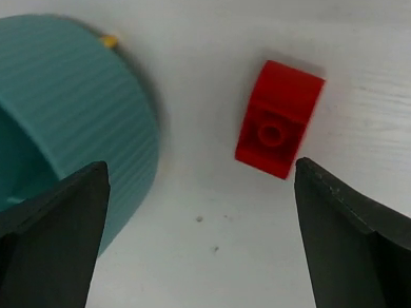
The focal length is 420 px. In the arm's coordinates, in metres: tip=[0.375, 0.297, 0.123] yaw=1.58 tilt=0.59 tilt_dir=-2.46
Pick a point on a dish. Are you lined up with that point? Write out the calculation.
Dish: at (35, 106)
Going straight down, the gripper lands at: (259, 99)
Gap right in the image ≈ -0.079 m
Gap up in the image ≈ 0.011 m
Image right, in the arm's axes = (cos(yaw), sin(yaw)) = (cos(1.58), sin(1.58)) = (-0.009, 1.000)
Image up, in the arm's axes = (-sin(yaw), cos(yaw)) = (-1.000, -0.009)
Move = gap right × image right + gap up × image up = -0.079 × (-0.009, 1.000) + 0.011 × (-1.000, -0.009) = (-0.010, -0.079) m
Goal = tip + move = (0.375, 0.297) + (-0.010, -0.079) = (0.365, 0.218) m
Length of the move = √((-0.010)² + (-0.079)²) = 0.080 m
Lined up (within 0.02 m)? 0.080 ≥ 0.02, so no
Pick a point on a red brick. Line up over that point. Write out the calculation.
Red brick: at (278, 118)
Going straight down, the gripper lands at: (259, 99)
Gap right in the image ≈ 0.009 m
Gap up in the image ≈ -0.009 m
Image right, in the arm's axes = (cos(yaw), sin(yaw)) = (cos(1.58), sin(1.58)) = (-0.009, 1.000)
Image up, in the arm's axes = (-sin(yaw), cos(yaw)) = (-1.000, -0.009)
Move = gap right × image right + gap up × image up = 0.009 × (-0.009, 1.000) + (-0.009) × (-1.000, -0.009) = (0.009, 0.009) m
Goal = tip + move = (0.375, 0.297) + (0.009, 0.009) = (0.384, 0.306) m
Length of the move = √(0.009² + 0.009²) = 0.013 m
Lined up before moving (within 0.02 m)? 0.013 < 0.02, so yes
